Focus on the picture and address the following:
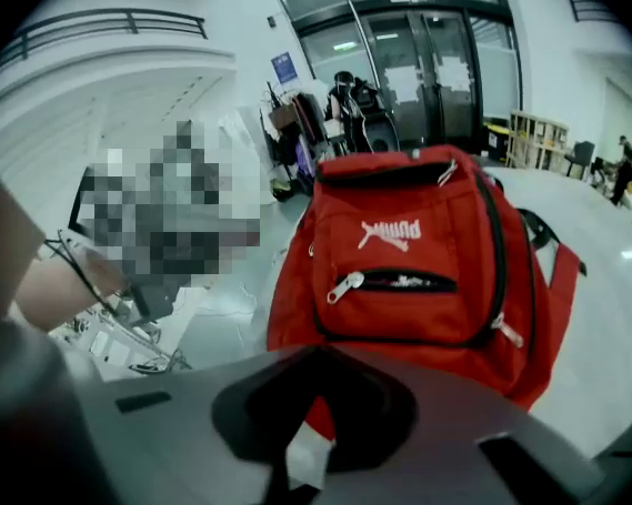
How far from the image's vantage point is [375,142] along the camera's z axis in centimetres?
138.7

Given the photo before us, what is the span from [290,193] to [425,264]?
2.820 meters

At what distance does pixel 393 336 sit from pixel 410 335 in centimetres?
1.6

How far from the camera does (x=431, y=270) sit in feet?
0.477

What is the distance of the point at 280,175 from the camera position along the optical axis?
2.712 metres

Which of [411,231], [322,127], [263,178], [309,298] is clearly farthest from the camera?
[263,178]

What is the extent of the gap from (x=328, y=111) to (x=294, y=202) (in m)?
1.375

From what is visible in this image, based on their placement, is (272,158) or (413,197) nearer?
(413,197)

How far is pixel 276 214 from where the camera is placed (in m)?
2.461

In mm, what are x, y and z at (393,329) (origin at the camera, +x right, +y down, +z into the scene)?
(72, 71, 139)

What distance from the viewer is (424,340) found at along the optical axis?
0.130 m

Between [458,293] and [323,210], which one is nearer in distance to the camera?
[458,293]

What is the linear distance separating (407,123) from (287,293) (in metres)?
3.215

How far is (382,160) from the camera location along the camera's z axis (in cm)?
19.6

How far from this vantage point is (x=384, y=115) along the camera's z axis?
122.9 cm

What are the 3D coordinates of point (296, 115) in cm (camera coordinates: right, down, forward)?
(-26.5, -177.8, 185.8)

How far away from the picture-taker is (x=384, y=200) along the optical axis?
0.716 feet

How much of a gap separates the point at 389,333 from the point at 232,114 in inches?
124.16

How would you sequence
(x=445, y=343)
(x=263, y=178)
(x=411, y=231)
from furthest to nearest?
(x=263, y=178) > (x=411, y=231) > (x=445, y=343)

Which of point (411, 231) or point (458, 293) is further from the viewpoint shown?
point (411, 231)

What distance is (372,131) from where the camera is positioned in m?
1.326

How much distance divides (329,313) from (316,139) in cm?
260.1

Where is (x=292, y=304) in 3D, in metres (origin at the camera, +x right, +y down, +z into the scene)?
(-0.032, 0.072, 0.223)
